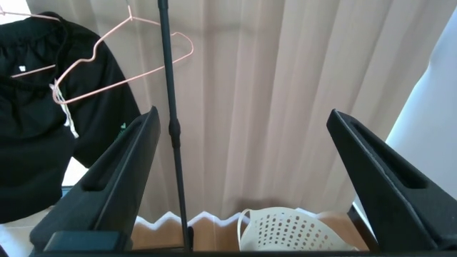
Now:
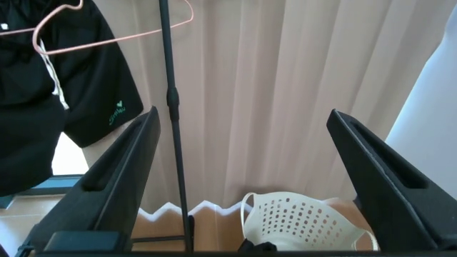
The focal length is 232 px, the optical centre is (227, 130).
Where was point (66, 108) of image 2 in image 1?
[76, 136]
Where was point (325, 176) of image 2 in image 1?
[320, 189]
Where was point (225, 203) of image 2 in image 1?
[223, 214]
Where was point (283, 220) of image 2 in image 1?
[278, 233]
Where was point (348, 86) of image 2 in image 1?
[341, 108]
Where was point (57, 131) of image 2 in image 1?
[67, 157]
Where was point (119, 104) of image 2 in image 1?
[123, 126]
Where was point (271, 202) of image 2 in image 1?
[267, 216]
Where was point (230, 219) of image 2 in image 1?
[228, 230]
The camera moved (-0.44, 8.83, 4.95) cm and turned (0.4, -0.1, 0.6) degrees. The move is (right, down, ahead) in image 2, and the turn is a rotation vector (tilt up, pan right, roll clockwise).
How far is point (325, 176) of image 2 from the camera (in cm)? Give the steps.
Same point in image 1: (320, 189)
Lens distortion: small
Without the rotation = (320, 189) rotated by (-0.4, 0.1, -0.6) degrees = (321, 190)
Shift in y = 190 - 176 = 14 px
Pixels from centre = 190 - 130 = 60 px
Depth = (focal length * move down - pixels from centre * move ahead) / shift = (232 * 8.83 - 60 * 4.95) / 14 = (2048.56 - 297) / 14 = 1751.56 / 14 = 125.1 cm
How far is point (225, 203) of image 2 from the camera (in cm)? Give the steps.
Same point in image 1: (223, 214)
Lens distortion: small
Without the rotation = (223, 214) rotated by (-0.4, 0.1, -0.6) degrees = (224, 216)
Shift in y = 216 - 203 = 13 px
Pixels from centre = 216 - 130 = 86 px
Depth = (focal length * move down - pixels from centre * move ahead) / shift = (232 * 8.83 - 86 * 4.95) / 13 = (2048.56 - 425.7) / 13 = 1622.86 / 13 = 124.8 cm
